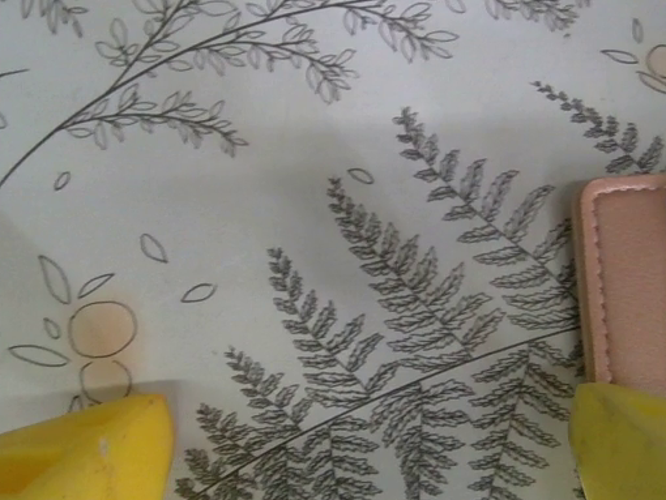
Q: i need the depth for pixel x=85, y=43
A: Pixel x=85, y=43 sits about 10 centimetres away.
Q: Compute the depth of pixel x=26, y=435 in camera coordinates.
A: 8 centimetres or so.
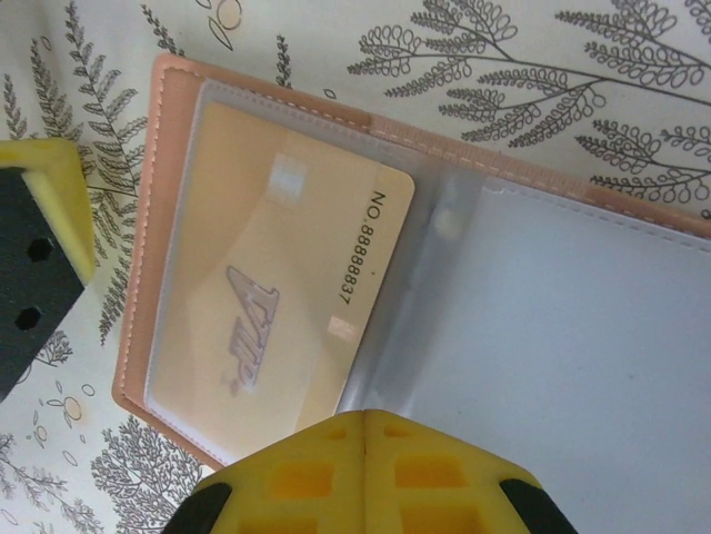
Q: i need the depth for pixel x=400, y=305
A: Pixel x=400, y=305 sits about 9 centimetres away.
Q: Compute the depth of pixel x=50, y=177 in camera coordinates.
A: 10 centimetres or so.
